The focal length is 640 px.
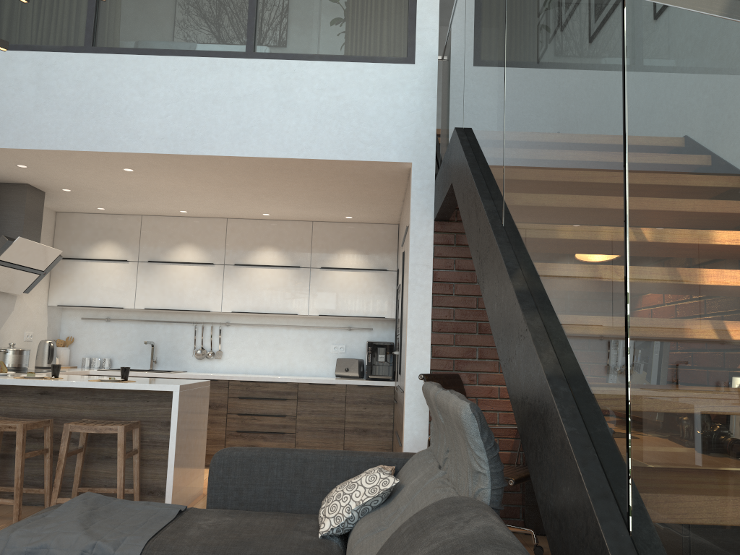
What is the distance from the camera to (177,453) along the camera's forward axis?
4183 millimetres

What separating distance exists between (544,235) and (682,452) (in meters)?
0.83

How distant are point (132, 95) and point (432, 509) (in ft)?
12.7

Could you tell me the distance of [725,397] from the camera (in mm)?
772

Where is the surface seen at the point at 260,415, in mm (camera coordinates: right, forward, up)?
(-1014, 5933, -1274)

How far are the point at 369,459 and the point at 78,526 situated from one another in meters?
1.19

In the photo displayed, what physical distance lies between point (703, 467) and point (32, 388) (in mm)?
4546

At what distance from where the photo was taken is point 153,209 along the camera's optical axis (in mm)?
6149

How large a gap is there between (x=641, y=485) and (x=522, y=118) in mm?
1235

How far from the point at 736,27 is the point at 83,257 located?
651 centimetres

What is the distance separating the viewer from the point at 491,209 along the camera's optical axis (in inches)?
90.1

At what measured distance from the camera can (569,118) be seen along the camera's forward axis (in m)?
1.46

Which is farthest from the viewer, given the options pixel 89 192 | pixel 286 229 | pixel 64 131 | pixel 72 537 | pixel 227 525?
pixel 286 229

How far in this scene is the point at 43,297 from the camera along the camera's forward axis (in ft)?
20.5

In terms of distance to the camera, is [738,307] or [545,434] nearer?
[738,307]

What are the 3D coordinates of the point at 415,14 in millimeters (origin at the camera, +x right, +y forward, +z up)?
(317, 4505, 1847)

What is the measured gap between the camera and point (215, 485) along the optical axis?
2838mm

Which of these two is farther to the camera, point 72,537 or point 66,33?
point 66,33

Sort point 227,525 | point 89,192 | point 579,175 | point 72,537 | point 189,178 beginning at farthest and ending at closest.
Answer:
1. point 89,192
2. point 189,178
3. point 227,525
4. point 72,537
5. point 579,175

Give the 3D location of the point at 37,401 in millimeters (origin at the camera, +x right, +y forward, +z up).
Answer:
(-2280, 4391, -849)

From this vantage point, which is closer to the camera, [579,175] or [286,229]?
[579,175]

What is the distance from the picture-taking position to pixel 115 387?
4180mm

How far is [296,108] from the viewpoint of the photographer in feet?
14.4
